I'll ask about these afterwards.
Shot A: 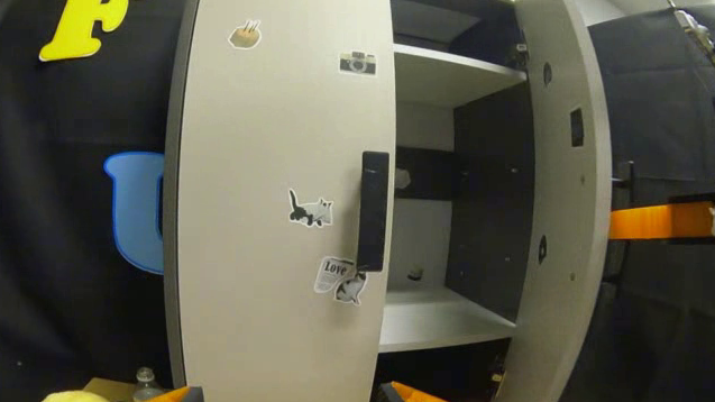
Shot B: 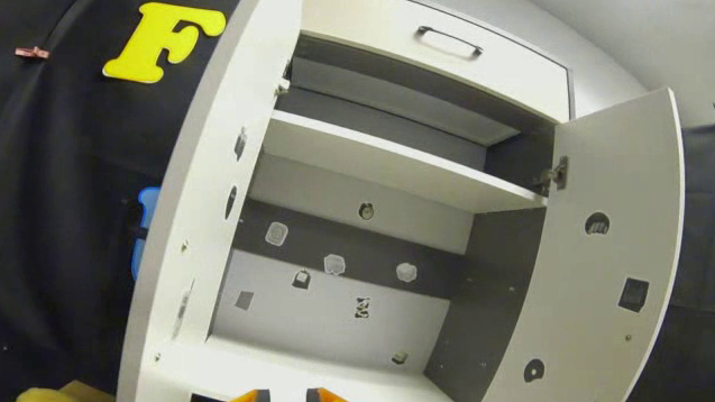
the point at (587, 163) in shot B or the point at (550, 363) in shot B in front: the point at (550, 363) in shot B
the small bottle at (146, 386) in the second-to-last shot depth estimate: 475 mm
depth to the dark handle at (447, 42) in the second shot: 527 mm
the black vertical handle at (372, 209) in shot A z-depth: 389 mm
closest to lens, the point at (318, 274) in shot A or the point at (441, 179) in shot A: the point at (318, 274) in shot A
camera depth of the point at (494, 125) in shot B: 674 mm
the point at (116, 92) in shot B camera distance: 721 mm
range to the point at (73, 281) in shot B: 650 mm
